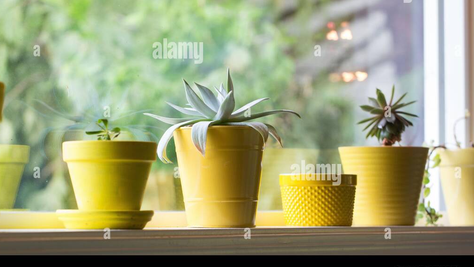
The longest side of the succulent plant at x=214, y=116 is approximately 0.2 metres.
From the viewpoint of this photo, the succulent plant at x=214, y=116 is 1.3 metres away.
